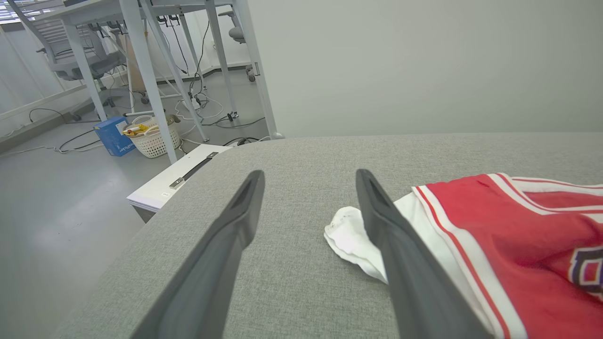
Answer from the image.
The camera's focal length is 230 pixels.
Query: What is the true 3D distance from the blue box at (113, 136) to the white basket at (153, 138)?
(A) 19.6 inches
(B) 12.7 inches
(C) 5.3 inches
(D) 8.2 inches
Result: (B) 12.7 inches
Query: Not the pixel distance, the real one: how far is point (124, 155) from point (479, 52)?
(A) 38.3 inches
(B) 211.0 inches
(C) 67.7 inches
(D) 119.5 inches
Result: (C) 67.7 inches
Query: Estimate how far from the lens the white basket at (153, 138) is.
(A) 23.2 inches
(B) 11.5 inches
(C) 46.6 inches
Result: (C) 46.6 inches
